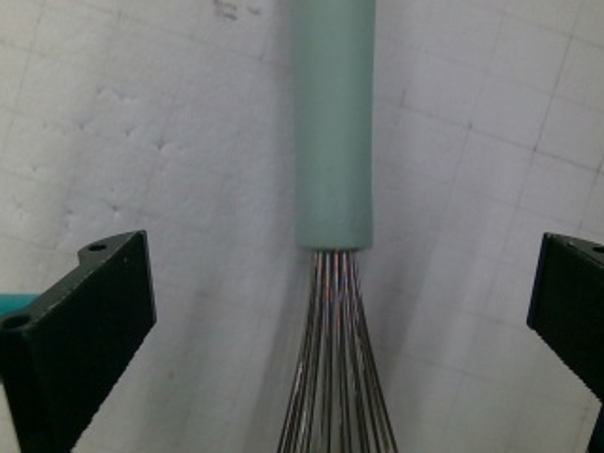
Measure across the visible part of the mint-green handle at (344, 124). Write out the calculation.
True size ≈ 2.0 cm
Endpoints: (297, 124), (370, 124)
Apparent size = 370 − 297 = 73 px
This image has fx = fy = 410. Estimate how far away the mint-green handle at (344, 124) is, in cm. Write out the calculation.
Distance = focal length × true size ÷ apparent size = 410 × 2.0 ÷ 73 = 11.2 cm
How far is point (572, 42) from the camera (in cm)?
13.6
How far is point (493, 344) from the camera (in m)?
0.140
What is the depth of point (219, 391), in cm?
13.7
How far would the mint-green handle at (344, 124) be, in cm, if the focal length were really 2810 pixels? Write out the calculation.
Distance = focal length × true size ÷ apparent size = 2810 × 2.0 ÷ 73 = 77.0 cm
